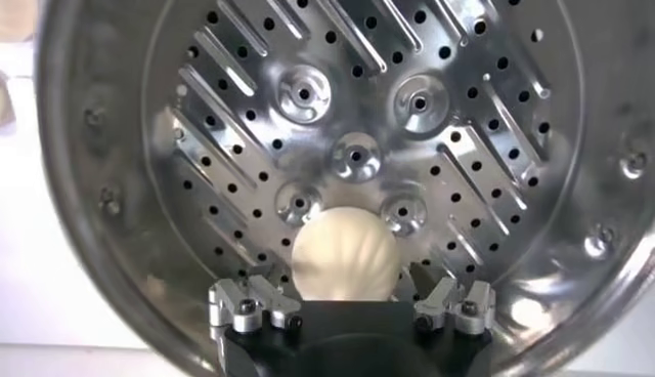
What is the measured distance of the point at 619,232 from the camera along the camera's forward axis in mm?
181

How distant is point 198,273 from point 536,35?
0.268m

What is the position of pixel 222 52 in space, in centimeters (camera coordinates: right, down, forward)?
(-6.7, -8.4, 20.5)

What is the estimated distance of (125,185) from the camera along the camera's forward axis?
7.91 inches

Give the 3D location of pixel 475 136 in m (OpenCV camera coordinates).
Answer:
(0.094, -0.035, 0.218)

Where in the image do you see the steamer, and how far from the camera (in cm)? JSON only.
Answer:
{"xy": [123, 154], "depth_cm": 19.8}

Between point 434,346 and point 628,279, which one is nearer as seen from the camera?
point 434,346

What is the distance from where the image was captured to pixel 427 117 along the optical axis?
0.215 meters

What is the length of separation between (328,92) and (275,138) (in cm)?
4.6

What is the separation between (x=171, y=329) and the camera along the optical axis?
0.221m

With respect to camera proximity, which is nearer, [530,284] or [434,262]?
[530,284]

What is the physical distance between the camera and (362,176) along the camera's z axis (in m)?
0.229

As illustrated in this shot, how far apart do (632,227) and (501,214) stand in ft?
0.236

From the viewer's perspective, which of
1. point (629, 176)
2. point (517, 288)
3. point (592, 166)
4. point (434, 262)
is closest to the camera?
point (629, 176)

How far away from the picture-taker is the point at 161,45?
0.195 meters

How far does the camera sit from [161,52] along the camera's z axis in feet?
0.645

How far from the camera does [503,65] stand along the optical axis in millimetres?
205

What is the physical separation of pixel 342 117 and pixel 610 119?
153 mm
